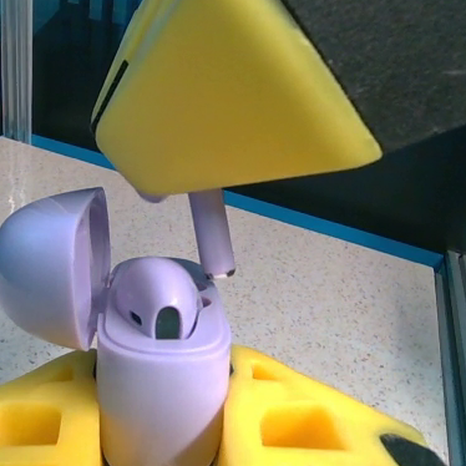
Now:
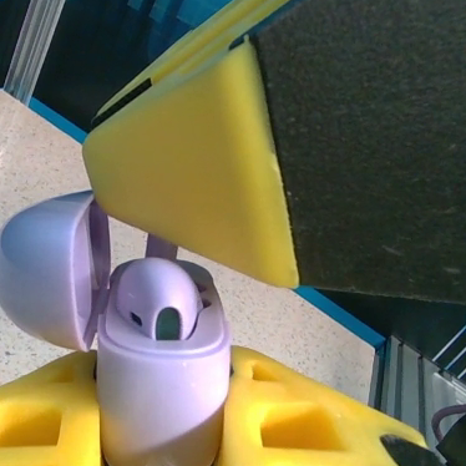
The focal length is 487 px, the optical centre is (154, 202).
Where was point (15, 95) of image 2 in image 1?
[16, 137]
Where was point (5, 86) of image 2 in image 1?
[4, 132]
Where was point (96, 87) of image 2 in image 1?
[87, 105]
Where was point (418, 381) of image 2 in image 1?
out of view
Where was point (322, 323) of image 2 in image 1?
[371, 259]
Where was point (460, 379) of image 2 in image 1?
out of view
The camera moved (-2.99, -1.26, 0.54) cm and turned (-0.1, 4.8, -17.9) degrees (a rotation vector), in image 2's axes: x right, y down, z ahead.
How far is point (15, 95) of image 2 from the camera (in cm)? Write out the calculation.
In image 1: (16, 137)
Lens distortion: small
Without the rotation = (16, 137) rotated by (0.1, -4.8, 17.9) degrees = (-1, 88)
Shift in x = -1 − 15 = -16 px
Pixels from centre = -1 − 154 = -155 px
Depth = (focal length × move right − pixels from centre × move ahead) ÷ shift = (487 × (-2.99) − (-155) × 0.54) ÷ (-16) = (-1456.13 − (-83.7)) ÷ (-16) = -1372.43 ÷ (-16) = 85.8 cm
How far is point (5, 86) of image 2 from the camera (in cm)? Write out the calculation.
In image 1: (4, 132)
Lens distortion: small
Without the rotation = (4, 132) rotated by (0.1, -4.8, 17.9) degrees = (-11, 79)
Shift in x = -11 − 5 = -16 px
Pixels from centre = -11 − 154 = -165 px
Depth = (focal length × move right − pixels from centre × move ahead) ÷ shift = (487 × (-2.99) − (-165) × 0.54) ÷ (-16) = (-1456.13 − (-89.1)) ÷ (-16) = -1367.03 ÷ (-16) = 85.4 cm
